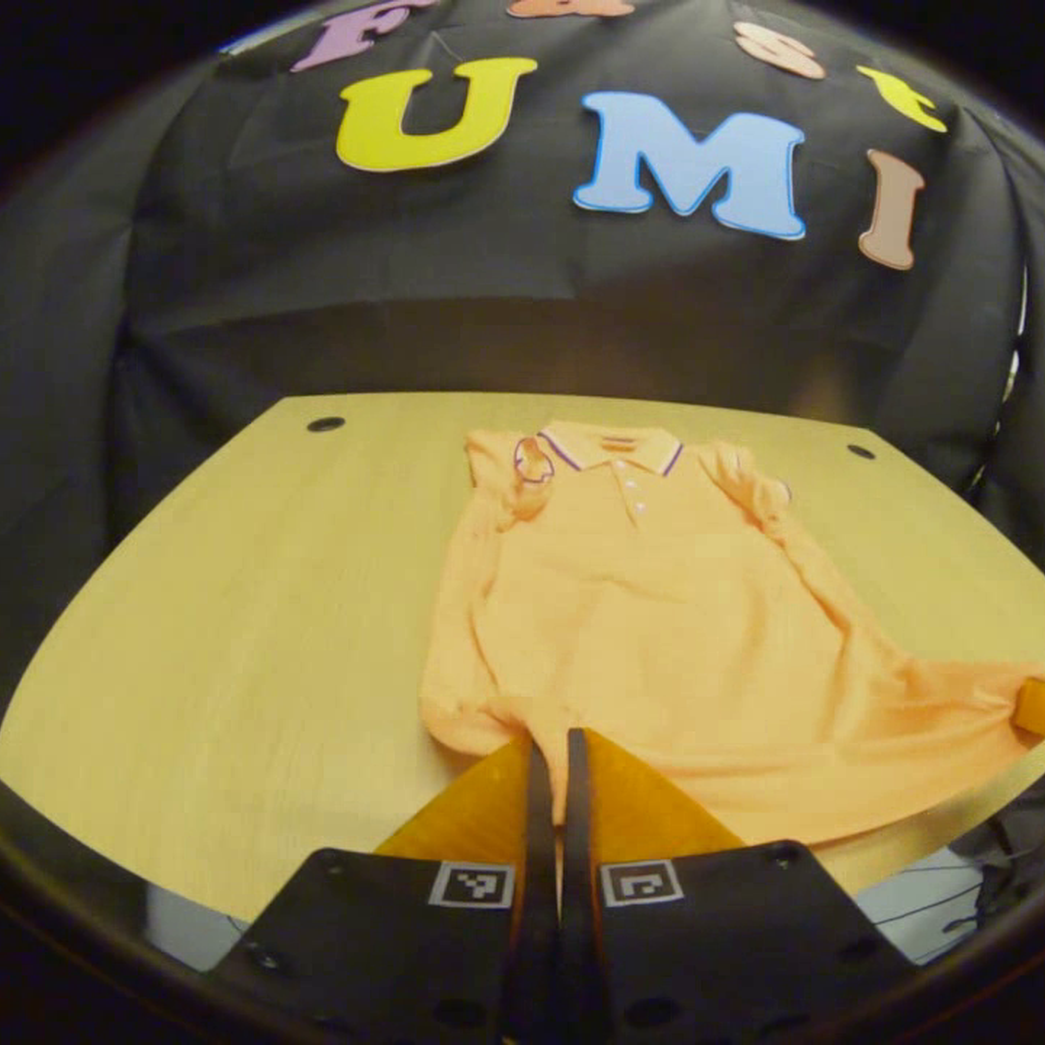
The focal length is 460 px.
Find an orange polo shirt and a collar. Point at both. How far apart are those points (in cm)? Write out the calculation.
Orange polo shirt: at (649, 614), depth ≈ 34.1 cm
Collar: at (591, 444), depth ≈ 58.6 cm
Gap across the image ≈ 20.2 cm
Depth gap = 58.6 - 34.1 = 24.5 cm
Distance = √(gap across the image² + depth gap²) = √(20.2² + 24.5²) = 31.8 cm
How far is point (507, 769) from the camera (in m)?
0.110
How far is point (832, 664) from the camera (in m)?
0.298
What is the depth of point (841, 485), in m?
0.572
